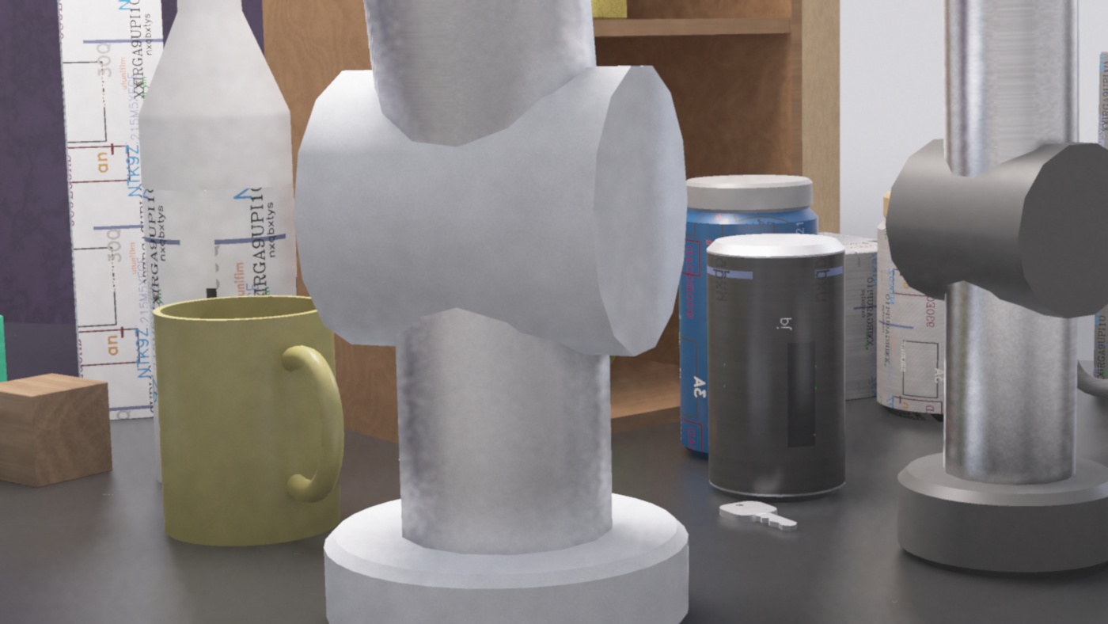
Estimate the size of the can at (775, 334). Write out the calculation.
True size ≈ 12.7 cm
Edge pixels: (775, 234), (775, 502)
Size in pixels = 502 - 234 = 268 px
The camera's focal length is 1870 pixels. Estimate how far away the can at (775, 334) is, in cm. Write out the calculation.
Depth = focal length × true size / size in pixels = 1870 × 12.7 / 268 = 88.6 cm
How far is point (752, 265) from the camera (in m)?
0.87
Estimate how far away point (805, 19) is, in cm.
248.5
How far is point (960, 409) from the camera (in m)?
0.77
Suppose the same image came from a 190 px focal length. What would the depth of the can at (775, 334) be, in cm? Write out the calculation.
Depth = focal length × true size / size in pixels = 190 × 12.7 / 268 = 9.0 cm
